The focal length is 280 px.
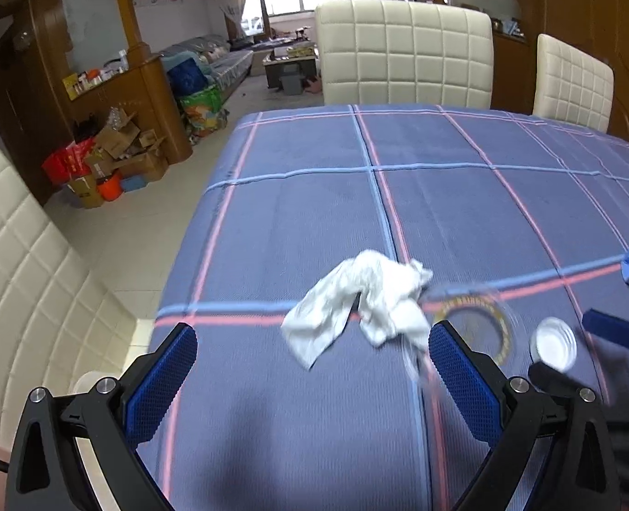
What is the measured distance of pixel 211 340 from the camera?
7.07 inches

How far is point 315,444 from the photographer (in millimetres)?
132

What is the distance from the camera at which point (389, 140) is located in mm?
333

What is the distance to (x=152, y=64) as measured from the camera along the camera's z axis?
4.606 ft

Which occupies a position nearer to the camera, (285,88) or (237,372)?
(237,372)

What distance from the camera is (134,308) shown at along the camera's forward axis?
113.2 cm

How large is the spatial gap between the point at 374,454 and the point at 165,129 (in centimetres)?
224.9

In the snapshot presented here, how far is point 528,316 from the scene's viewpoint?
0.16 m

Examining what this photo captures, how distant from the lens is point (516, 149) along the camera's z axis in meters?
0.31

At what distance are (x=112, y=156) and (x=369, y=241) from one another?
2.19 m

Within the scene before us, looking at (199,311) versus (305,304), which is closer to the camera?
(305,304)

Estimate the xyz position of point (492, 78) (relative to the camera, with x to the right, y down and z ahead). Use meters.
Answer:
(0.405, -0.397, 0.456)

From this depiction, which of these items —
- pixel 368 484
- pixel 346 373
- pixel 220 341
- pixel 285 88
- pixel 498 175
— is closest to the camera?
pixel 368 484

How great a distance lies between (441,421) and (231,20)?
6212 millimetres

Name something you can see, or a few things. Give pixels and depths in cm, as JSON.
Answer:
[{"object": "blue checked tablecloth", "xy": [429, 193], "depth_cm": 25.8}, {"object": "crumpled white tissue", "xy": [362, 301], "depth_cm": 16.3}]

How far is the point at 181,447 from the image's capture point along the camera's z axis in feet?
0.43

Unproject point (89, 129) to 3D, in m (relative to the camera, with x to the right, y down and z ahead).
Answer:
(-1.691, -0.938, 1.478)

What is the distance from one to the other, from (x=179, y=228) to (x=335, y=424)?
5.069ft
